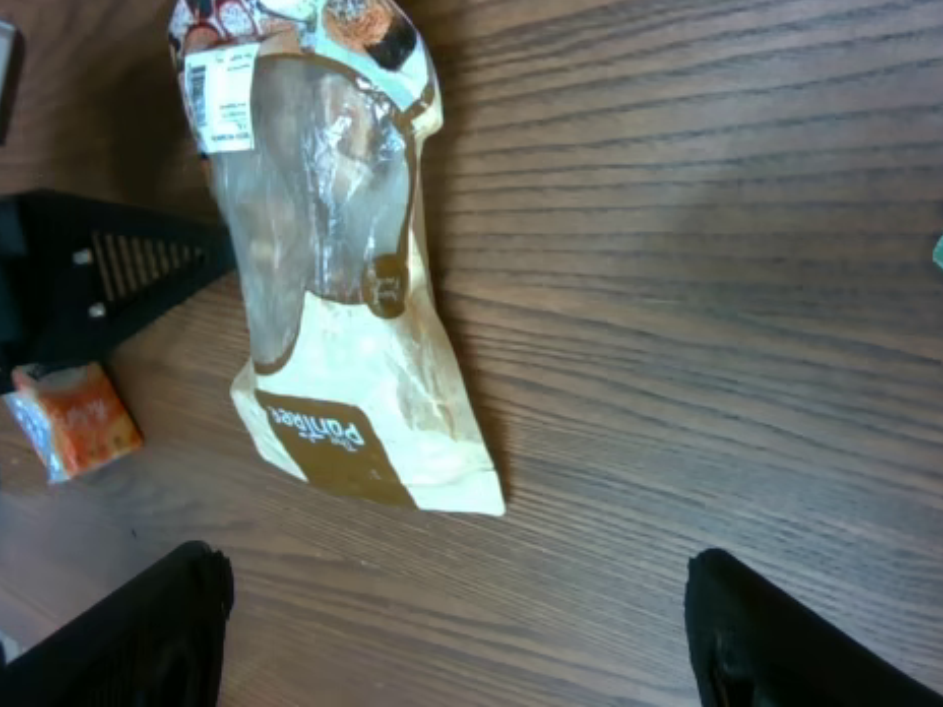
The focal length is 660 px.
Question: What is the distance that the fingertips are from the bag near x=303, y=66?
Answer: 8.1in

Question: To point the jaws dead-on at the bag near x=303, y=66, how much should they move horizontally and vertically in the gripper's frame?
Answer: left by 2.4in; up by 2.5in

